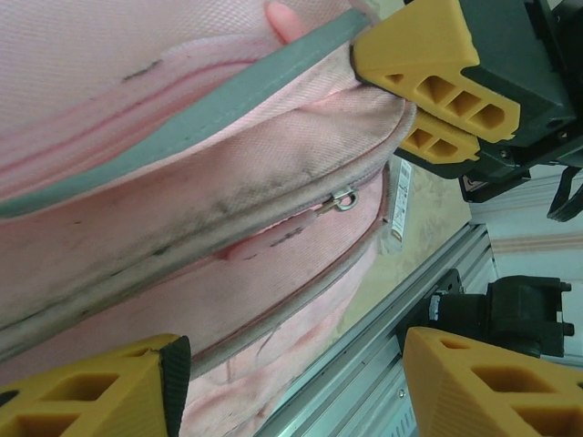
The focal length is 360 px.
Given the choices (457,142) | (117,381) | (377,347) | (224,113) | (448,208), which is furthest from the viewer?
(448,208)

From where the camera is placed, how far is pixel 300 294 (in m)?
0.122

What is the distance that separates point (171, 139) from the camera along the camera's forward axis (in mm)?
88

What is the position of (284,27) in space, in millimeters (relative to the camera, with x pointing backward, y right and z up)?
(-113, -1, 61)

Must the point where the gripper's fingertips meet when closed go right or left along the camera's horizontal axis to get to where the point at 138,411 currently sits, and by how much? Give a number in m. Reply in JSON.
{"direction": "left", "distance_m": 0.031}

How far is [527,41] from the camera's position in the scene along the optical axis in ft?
0.356

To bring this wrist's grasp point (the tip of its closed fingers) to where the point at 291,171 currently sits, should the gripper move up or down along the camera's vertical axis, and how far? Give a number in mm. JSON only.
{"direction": "up", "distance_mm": 48}

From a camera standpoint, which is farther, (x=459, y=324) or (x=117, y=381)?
(x=459, y=324)

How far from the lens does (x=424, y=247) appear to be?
50.0 centimetres

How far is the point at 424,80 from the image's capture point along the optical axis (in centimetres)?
11.4

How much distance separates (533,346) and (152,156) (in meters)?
0.422

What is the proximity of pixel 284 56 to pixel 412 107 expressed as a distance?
0.049 meters

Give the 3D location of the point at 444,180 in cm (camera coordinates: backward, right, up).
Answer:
(-58.8, 25.7, 6.3)

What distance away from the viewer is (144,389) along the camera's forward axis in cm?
7.0

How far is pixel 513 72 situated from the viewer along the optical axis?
0.103m

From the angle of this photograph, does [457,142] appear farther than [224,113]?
Yes

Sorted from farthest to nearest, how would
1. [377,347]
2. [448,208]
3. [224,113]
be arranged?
[448,208], [377,347], [224,113]

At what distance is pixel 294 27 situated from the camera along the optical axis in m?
0.113

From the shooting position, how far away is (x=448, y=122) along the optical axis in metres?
0.122

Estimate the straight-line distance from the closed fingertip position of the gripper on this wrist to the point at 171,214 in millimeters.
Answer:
49

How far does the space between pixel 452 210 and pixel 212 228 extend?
1.904 feet

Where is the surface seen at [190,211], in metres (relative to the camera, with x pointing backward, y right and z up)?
(-0.095, -0.026, 0.002)

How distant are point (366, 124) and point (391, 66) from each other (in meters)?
0.018

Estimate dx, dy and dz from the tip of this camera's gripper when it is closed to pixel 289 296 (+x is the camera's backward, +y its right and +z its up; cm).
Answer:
(-2.7, -0.2, 0.9)

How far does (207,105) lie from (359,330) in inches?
13.03

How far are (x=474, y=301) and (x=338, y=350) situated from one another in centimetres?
19.4
